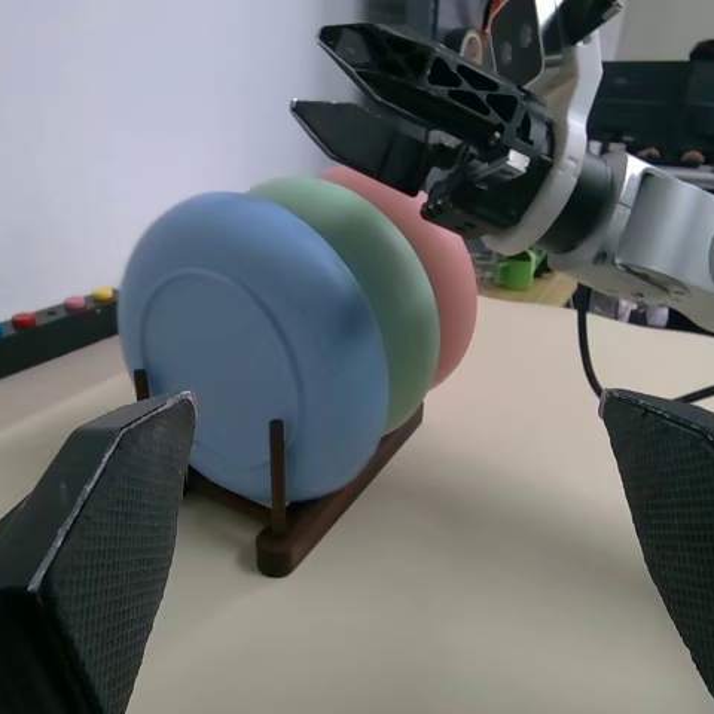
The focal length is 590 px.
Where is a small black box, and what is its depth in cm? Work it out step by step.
Location: (33, 330)
Edges: (35, 311), (49, 358)
Span in pixels = √((49 − 35)² + (358 − 311)²) = 49 px
Real span ≈ 5.1 cm
Depth = focal length × real span / span in pixels = 590 × 5.1 / 49 = 61.4 cm
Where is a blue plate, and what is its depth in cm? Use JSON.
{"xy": [249, 365], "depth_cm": 30.6}
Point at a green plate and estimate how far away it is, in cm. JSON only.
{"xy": [384, 284], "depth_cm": 33.6}
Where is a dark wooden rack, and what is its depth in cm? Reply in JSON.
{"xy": [320, 506], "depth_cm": 35.8}
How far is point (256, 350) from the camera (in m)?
0.299
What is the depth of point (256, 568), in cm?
33.1
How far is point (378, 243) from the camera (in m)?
0.337
